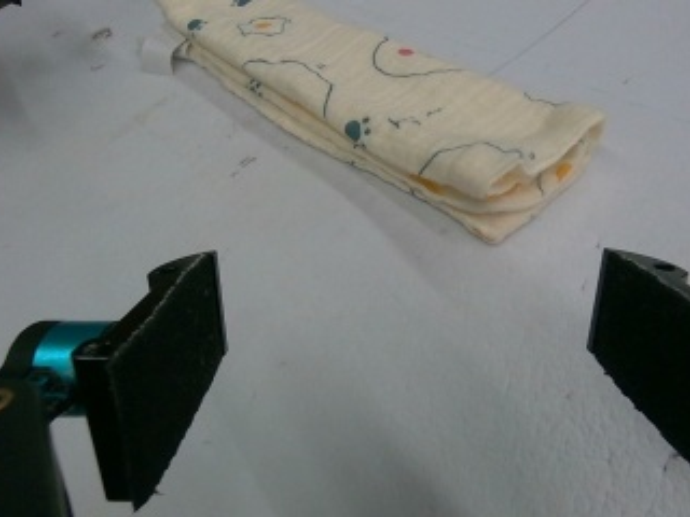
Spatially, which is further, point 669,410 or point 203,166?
point 203,166

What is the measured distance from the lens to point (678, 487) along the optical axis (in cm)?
11.9

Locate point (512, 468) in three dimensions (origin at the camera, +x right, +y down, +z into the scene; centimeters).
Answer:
(4.7, 5.9, 13.0)

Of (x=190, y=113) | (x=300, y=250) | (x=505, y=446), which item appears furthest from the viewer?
(x=190, y=113)

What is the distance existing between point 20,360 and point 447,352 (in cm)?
11.9

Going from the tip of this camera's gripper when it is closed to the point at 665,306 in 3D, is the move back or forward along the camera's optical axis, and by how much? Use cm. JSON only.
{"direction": "back", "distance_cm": 3.5}

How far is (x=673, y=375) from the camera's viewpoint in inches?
2.98

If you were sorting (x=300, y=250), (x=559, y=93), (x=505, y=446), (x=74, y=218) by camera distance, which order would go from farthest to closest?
(x=74, y=218) > (x=559, y=93) > (x=300, y=250) > (x=505, y=446)

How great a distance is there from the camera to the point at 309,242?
197mm

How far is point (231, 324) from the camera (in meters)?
0.181

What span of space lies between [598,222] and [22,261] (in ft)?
0.850

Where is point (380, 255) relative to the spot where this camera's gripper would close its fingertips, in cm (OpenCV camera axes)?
(0.2, -0.8, 7.3)

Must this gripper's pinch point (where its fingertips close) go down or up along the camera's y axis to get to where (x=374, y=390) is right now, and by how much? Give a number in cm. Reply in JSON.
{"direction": "down", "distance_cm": 3.7}

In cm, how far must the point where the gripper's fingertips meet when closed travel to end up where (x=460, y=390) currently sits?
5.5

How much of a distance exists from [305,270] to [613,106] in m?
0.155

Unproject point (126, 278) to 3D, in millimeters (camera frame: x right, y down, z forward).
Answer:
(-96, 9, 208)

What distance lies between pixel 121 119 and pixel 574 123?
25.4cm

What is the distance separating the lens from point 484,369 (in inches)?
5.85

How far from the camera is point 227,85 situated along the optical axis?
279mm

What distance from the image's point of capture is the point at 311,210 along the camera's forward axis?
0.683ft

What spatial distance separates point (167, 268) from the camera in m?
0.090

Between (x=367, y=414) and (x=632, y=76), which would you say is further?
(x=632, y=76)

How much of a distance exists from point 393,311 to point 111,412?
0.115 metres

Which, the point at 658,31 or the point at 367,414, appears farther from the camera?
the point at 658,31

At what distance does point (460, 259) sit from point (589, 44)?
0.496 feet

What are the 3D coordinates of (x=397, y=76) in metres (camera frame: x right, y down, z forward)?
(0.025, -0.086, 0.219)

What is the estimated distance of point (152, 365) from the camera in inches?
2.90
